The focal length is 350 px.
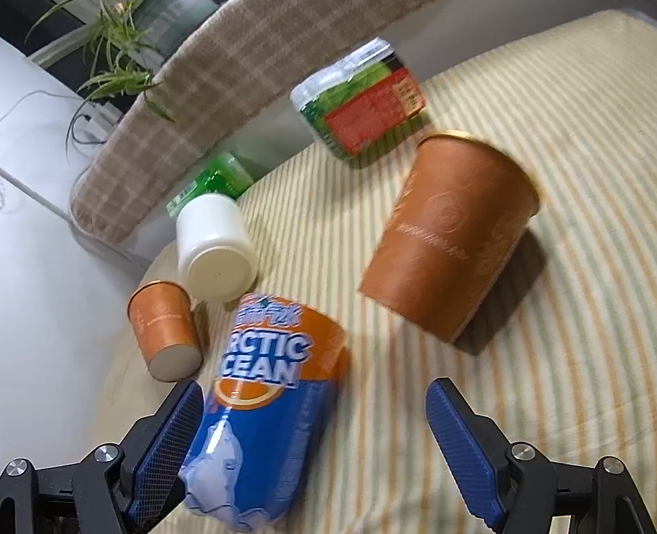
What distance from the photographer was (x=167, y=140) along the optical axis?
41.1cm

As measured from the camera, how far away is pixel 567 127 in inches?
6.93

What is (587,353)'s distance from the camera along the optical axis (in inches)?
4.53

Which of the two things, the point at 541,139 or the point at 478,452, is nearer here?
the point at 478,452

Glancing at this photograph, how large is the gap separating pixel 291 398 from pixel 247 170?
37.4 cm

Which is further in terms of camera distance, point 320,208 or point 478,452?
point 320,208

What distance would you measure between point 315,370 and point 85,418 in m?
0.50

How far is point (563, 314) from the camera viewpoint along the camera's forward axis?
131 millimetres

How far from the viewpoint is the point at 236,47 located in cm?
31.9

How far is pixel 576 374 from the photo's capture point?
11.4 centimetres

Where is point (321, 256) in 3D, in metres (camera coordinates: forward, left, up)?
(0.262, 0.005, 0.008)

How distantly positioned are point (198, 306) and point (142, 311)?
2.75 inches

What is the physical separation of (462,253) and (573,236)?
75 mm

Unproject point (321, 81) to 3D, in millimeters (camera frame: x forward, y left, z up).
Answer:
(250, 5, 150)

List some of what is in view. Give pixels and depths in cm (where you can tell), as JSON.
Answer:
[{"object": "blue bottle", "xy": [266, 412], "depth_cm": 14.9}, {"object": "potted plant", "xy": [143, 3]}]

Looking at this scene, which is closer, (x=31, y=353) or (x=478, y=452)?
(x=478, y=452)

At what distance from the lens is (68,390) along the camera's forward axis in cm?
41.4

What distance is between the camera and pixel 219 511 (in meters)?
0.12
